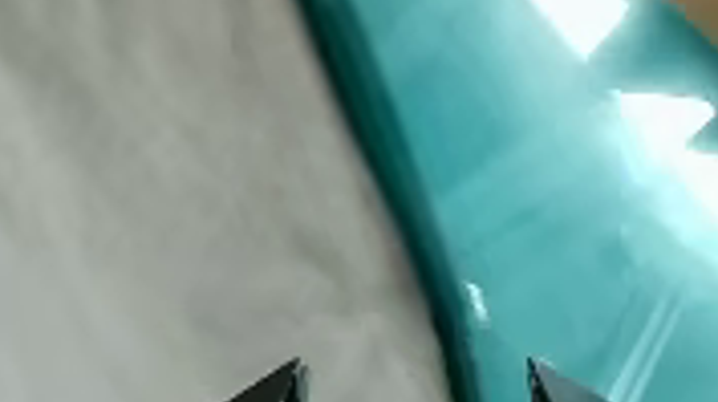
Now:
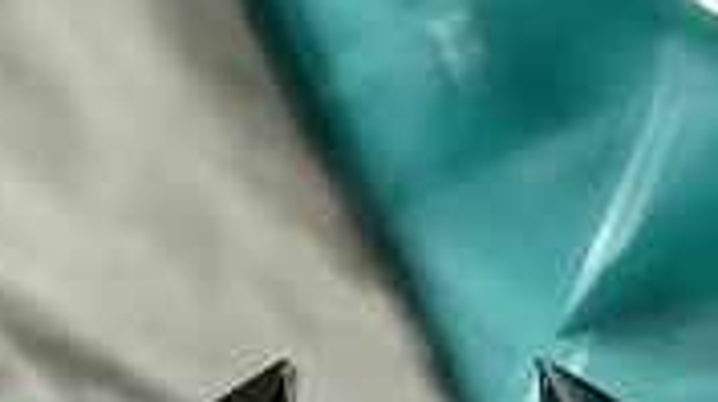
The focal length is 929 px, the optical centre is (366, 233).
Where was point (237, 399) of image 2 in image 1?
on the gripper
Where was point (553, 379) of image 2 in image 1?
on the gripper
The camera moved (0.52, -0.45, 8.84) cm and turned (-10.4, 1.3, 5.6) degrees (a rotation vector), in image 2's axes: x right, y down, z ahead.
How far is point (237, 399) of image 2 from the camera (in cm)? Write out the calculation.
Match in image 1: it moves with the camera, so can't triangulate
Depth: about 17.4 cm
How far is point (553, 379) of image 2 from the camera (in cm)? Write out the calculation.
Match in image 1: it moves with the camera, so can't triangulate
Depth: about 18.2 cm
